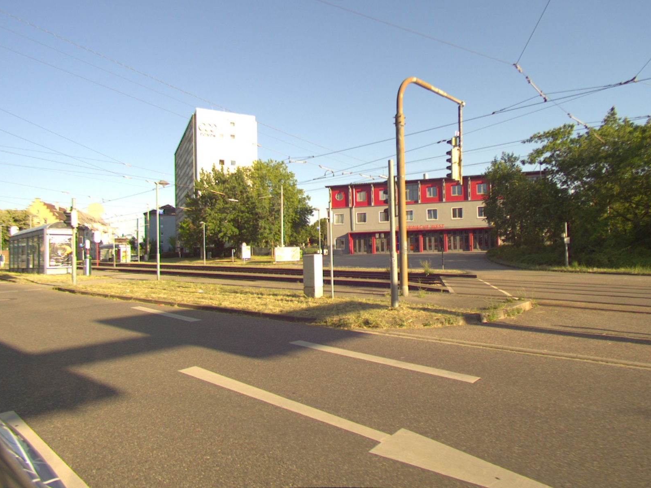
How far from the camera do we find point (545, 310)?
9.36m

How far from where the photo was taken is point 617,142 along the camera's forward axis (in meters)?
34.6

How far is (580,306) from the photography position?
31.8ft

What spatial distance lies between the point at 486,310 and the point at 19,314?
10700mm

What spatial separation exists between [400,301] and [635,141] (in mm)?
28315

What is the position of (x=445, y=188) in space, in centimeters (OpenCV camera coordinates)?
(1989, -900, 6637)

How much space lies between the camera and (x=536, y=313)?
8.84 metres

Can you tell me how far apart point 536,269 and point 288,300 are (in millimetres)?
26872

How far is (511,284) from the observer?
1604 centimetres

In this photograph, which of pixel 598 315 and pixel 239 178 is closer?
pixel 598 315

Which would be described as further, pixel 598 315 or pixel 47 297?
pixel 47 297

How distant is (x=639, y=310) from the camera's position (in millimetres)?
9008

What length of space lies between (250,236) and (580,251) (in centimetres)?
5007

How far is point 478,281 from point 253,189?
212 ft

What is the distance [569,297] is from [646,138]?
95.7 ft

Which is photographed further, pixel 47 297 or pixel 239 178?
pixel 239 178

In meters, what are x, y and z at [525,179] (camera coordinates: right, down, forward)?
(21.61, -6.80, 43.11)

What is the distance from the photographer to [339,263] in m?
52.8

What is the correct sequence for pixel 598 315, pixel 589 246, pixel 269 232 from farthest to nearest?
pixel 269 232
pixel 589 246
pixel 598 315

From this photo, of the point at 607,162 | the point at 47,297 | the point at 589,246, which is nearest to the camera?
the point at 47,297

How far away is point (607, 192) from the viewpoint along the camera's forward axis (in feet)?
102

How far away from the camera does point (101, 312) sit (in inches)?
393

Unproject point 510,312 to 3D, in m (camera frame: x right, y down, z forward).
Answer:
(4.00, 1.43, 8.63)
